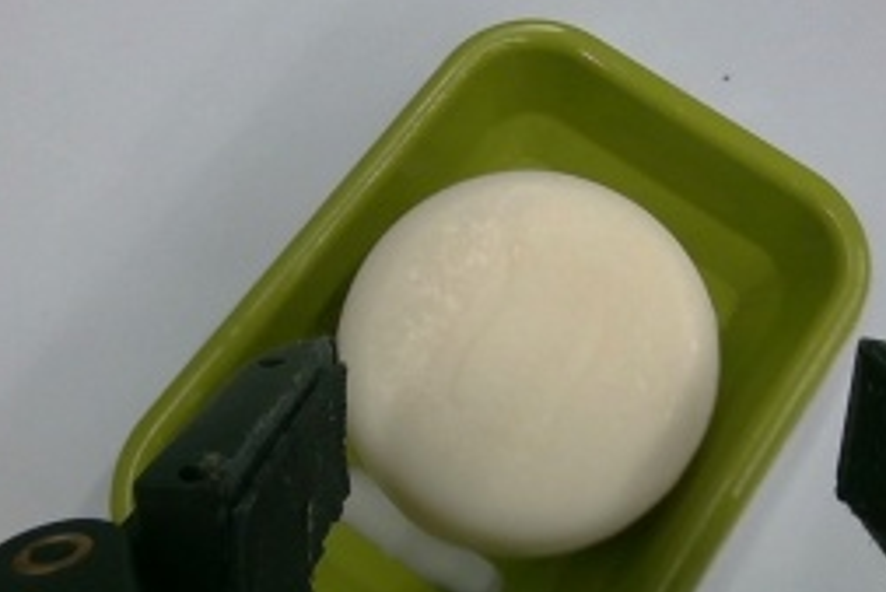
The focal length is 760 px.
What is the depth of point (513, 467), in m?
0.12
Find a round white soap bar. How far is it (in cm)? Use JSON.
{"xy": [530, 334], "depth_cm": 12.4}
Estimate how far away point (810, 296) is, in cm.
14.6
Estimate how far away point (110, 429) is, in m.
0.16
